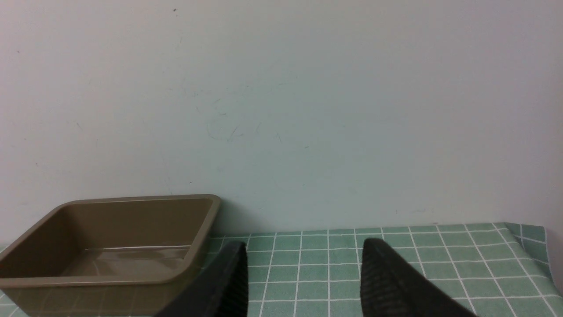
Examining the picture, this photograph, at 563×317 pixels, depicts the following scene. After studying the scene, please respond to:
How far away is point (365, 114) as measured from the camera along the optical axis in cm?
64.3

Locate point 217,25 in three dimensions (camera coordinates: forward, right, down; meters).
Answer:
(0.600, -0.110, -0.210)

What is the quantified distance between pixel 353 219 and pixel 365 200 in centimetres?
4.6

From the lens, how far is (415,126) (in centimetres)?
64.5

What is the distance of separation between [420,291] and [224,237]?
69.1 cm

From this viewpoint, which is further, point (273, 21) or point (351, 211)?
point (351, 211)

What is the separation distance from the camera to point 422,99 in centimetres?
62.5

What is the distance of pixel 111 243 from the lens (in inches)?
29.11

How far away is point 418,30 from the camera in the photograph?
58.3cm

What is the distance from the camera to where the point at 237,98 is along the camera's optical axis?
0.645 meters

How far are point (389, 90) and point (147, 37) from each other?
38.3 cm

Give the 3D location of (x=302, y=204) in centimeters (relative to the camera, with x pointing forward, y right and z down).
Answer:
(72.3, 2.2, 7.1)

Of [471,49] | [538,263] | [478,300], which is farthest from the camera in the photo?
[538,263]

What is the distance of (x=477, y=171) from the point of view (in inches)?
26.48

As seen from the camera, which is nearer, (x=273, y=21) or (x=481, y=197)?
(x=273, y=21)

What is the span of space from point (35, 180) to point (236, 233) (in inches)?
14.97

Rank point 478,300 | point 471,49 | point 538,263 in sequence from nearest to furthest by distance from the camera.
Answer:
1. point 478,300
2. point 471,49
3. point 538,263

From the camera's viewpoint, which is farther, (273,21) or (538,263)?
(538,263)

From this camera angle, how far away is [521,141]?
2.114 ft

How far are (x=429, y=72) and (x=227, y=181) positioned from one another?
14.97 inches

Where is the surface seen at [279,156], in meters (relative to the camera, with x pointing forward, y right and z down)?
(0.685, -0.019, -0.016)

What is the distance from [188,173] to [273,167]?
15.4 centimetres

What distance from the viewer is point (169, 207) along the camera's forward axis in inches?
27.70
